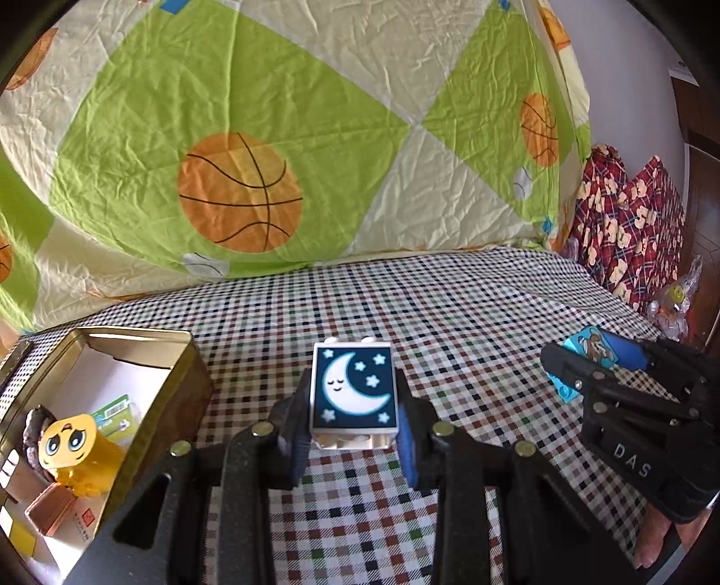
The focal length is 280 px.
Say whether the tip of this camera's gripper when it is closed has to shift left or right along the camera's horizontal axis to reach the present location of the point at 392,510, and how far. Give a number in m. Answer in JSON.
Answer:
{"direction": "right", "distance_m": 0.023}

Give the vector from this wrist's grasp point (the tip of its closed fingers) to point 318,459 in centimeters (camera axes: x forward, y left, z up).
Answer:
(2.5, 2.1, -6.2)

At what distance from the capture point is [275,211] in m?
0.32

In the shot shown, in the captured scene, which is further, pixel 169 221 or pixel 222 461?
pixel 169 221

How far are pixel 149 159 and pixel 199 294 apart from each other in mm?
196

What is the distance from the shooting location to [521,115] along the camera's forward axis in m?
0.34

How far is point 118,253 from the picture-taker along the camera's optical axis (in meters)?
0.28

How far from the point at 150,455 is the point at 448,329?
0.900 feet

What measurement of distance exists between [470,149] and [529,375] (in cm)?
34.1

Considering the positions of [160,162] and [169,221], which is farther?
[169,221]

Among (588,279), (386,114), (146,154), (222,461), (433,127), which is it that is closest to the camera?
(222,461)

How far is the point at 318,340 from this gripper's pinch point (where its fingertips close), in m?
0.14

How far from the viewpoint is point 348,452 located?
0.526 feet

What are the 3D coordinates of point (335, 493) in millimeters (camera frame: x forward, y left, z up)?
(135, 10, -110)

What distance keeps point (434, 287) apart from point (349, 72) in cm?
30.5

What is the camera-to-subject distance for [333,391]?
0.10 metres

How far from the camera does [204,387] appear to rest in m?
0.19

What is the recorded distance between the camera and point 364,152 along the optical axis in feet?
1.03

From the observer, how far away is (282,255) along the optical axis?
1.166 feet

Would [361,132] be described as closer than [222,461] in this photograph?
No

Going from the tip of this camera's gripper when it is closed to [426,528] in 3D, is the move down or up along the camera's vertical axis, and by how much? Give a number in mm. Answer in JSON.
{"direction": "down", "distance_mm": 88}

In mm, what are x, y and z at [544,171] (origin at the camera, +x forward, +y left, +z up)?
(399, -384, 272)

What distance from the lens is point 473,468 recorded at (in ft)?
0.19

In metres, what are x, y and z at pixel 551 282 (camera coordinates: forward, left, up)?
(0.362, -0.326, 0.041)

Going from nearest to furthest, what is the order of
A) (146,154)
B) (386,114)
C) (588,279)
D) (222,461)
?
(222,461)
(146,154)
(386,114)
(588,279)

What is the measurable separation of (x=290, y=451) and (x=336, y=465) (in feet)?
0.33

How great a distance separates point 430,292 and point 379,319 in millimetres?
90
